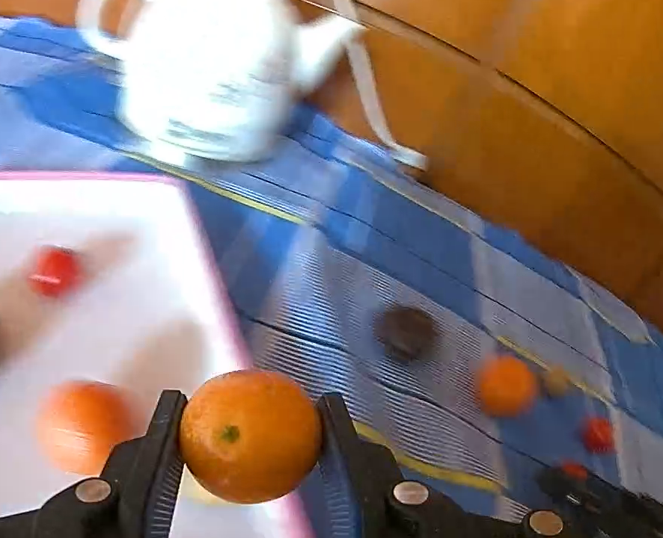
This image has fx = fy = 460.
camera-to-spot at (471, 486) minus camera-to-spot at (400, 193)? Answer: -9.6 inches
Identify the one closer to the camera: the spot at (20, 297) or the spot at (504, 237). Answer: the spot at (20, 297)
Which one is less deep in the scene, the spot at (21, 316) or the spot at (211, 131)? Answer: the spot at (21, 316)
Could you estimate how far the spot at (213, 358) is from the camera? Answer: 8.9 inches
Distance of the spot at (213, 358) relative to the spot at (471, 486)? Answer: 6.6 inches
